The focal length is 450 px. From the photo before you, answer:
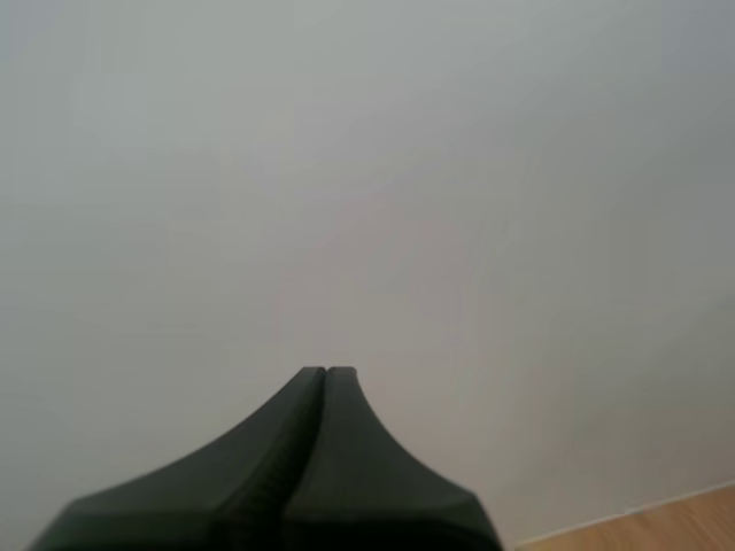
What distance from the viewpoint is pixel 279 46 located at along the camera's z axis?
24.5 centimetres

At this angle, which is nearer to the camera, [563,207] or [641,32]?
[641,32]

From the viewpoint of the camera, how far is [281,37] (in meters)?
0.242

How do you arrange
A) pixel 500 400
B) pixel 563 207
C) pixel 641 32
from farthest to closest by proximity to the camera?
pixel 500 400, pixel 563 207, pixel 641 32

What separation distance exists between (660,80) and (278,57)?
9.37 inches

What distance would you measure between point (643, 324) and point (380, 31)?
0.317m

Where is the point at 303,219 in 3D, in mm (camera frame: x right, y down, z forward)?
(-48, -36, 299)

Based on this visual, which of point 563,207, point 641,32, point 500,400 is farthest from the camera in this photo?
point 500,400

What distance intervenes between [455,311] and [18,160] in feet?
0.994

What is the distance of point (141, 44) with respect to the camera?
0.774ft

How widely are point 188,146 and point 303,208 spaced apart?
0.078 m

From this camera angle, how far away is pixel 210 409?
373mm

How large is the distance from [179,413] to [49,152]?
0.222 meters

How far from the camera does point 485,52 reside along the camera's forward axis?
259 millimetres

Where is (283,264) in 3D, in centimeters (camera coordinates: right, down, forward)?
(-6.5, -0.7, 31.4)

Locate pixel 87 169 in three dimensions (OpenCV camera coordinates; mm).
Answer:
(-173, -63, 265)

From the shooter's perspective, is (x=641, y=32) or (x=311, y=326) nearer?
(x=641, y=32)

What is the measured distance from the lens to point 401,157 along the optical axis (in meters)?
0.284

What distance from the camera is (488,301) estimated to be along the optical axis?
13.90 inches

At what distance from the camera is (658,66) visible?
10.88 inches

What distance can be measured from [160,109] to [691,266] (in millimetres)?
401

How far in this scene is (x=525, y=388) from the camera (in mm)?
401
